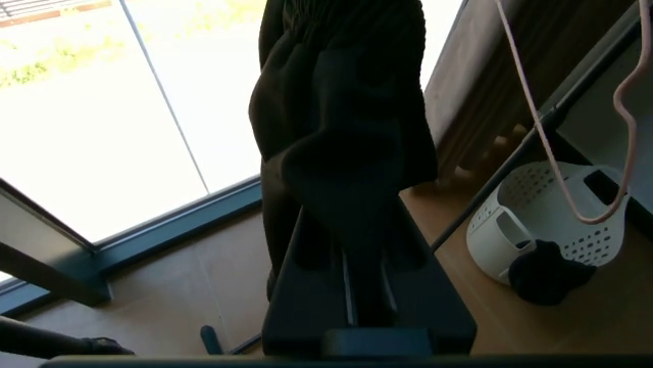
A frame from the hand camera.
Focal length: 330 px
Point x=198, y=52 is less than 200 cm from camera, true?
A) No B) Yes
B
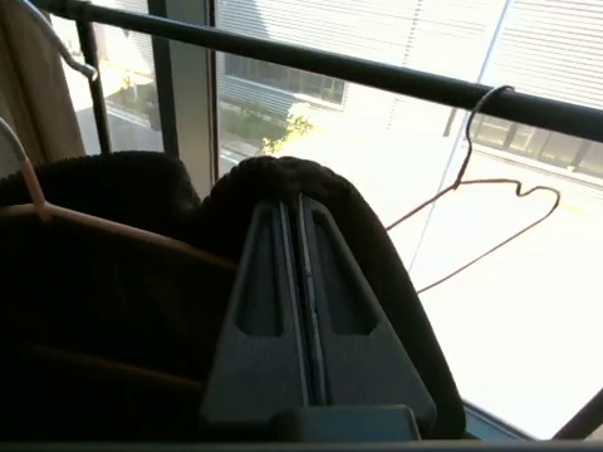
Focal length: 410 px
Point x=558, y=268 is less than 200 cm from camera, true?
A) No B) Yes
B
